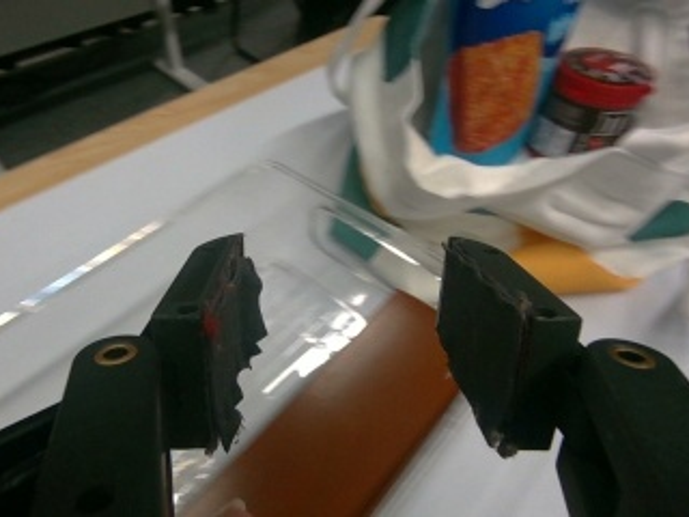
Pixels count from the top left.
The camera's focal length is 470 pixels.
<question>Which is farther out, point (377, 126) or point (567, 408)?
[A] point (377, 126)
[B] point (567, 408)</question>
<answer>[A] point (377, 126)</answer>
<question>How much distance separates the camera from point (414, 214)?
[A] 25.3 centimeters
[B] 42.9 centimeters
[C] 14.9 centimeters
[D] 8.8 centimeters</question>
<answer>[A] 25.3 centimeters</answer>
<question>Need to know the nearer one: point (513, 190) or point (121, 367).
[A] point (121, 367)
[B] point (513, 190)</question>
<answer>[A] point (121, 367)</answer>
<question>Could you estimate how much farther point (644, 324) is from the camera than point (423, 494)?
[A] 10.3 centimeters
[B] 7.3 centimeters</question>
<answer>[B] 7.3 centimeters</answer>
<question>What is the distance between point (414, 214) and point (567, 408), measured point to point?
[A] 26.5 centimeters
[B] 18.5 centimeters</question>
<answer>[B] 18.5 centimeters</answer>
